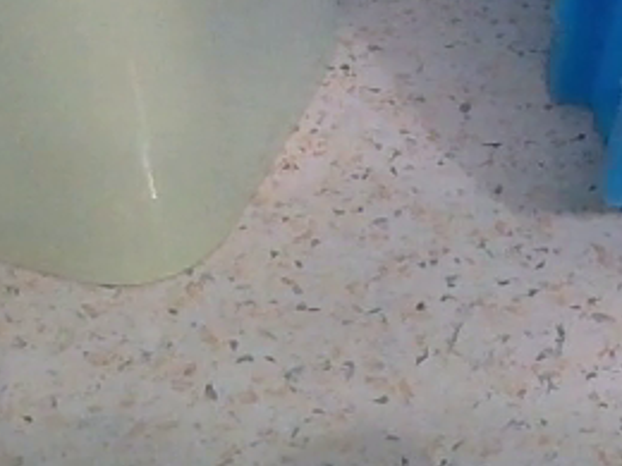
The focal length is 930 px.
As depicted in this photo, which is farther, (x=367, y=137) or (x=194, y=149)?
(x=367, y=137)

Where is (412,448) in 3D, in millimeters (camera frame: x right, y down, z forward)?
(21, 44, 187)

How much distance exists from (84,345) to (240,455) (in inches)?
1.74

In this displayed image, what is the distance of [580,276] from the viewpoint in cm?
21.5

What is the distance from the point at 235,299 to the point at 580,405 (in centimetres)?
8.0

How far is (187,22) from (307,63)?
0.072m

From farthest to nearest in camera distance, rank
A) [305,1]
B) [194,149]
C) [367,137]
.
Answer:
[367,137], [305,1], [194,149]

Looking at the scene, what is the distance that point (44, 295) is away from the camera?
0.217 m

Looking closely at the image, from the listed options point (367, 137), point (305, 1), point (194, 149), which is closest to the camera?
point (194, 149)

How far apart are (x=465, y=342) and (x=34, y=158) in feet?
0.316

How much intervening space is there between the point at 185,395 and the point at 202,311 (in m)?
0.022

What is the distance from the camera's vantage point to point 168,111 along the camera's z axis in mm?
183

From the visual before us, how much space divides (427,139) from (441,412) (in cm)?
8.4

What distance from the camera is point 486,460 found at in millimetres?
184

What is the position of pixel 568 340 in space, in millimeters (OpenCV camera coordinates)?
(58, 24, 203)

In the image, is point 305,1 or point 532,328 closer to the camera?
point 532,328

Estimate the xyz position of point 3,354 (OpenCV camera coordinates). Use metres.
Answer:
(-0.064, 0.026, 0.206)

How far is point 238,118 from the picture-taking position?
0.679ft

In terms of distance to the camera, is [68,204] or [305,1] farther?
[305,1]

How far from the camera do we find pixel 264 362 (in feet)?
0.664

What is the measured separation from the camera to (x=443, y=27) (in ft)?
0.927

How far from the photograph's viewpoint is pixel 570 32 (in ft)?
0.781

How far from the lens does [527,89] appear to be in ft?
0.861
